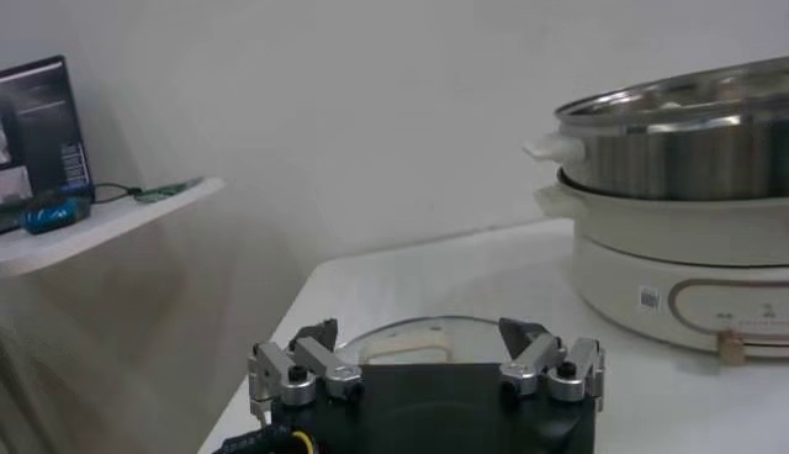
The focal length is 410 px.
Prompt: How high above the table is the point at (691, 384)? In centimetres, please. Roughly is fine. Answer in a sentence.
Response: Its height is 0 cm.

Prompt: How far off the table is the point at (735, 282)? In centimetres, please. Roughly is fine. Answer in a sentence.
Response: It's 8 cm up.

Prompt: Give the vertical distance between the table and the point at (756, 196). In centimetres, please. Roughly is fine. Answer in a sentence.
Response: It's 15 cm up.

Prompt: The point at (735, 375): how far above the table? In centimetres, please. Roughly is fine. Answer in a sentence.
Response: It's 0 cm up.

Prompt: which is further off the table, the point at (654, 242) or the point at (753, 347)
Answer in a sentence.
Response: The point at (654, 242) is higher.

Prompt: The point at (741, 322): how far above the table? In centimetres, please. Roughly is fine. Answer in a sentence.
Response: It's 5 cm up.

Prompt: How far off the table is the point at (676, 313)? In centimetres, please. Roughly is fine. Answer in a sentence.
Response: It's 5 cm up.

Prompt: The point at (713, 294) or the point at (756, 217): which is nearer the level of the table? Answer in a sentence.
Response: It's the point at (713, 294).

